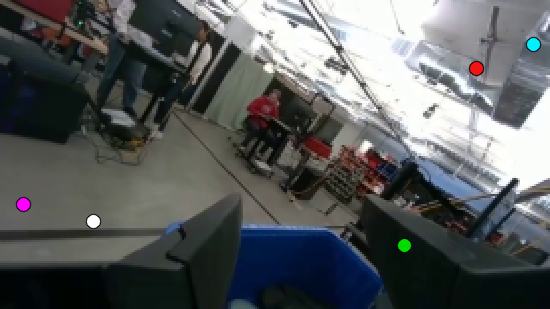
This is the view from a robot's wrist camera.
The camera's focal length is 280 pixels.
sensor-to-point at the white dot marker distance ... 1.83 m
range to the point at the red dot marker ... 3.56 m
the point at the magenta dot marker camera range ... 1.64 m
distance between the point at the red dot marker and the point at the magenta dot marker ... 4.74 m
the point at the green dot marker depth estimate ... 0.08 m
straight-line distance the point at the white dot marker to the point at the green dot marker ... 2.20 m
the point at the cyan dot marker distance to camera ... 2.31 m
